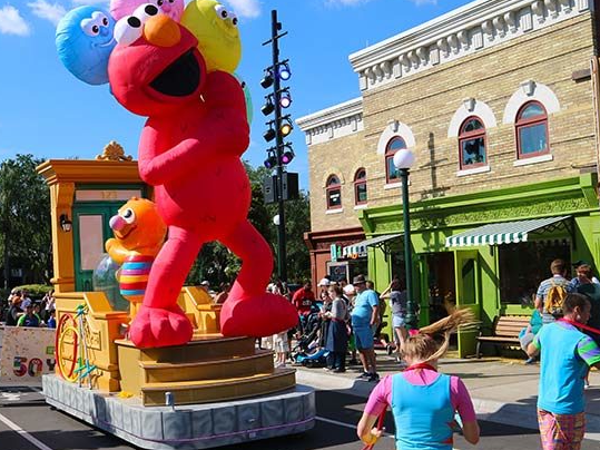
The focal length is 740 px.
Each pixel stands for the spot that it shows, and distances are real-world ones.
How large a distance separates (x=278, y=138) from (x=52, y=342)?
7463 mm

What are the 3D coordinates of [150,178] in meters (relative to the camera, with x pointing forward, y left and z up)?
(8.13, 1.64, 0.51)

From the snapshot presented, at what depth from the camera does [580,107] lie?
13.2 m

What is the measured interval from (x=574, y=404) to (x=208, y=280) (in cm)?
3886

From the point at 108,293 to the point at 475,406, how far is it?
5.16m

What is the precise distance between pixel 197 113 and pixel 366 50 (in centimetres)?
1010

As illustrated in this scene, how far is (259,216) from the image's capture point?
39341 millimetres

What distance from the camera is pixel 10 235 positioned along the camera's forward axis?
5064 cm

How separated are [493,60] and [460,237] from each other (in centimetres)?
359

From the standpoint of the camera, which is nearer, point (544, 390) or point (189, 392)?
point (544, 390)

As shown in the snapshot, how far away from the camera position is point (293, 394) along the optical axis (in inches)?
319

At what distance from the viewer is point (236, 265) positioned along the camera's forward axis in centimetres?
4207

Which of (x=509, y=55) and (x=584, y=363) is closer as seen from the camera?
(x=584, y=363)

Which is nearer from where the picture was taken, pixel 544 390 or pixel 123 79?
pixel 544 390

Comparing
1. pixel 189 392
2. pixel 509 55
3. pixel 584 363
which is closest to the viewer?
pixel 584 363

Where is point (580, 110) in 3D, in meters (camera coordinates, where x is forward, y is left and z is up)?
(13.20, -4.89, 1.99)

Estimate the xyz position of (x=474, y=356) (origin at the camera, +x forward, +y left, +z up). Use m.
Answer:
(14.42, -3.37, -2.55)

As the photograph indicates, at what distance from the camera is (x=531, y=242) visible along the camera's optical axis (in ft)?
46.7

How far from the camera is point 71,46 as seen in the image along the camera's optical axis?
8639mm

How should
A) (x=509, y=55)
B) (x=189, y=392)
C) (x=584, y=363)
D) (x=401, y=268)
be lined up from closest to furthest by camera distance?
(x=584, y=363) < (x=189, y=392) < (x=509, y=55) < (x=401, y=268)

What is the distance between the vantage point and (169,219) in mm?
8289

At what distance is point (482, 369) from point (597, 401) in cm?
340

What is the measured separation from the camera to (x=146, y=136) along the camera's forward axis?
839 centimetres
